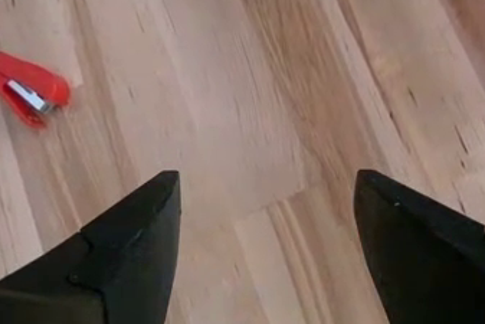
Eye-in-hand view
Would the red stapler have to move rightward in the picture to reach its centre?
Answer:
Yes.
Is the right half of the image free of the red stapler?
Answer:
Yes.
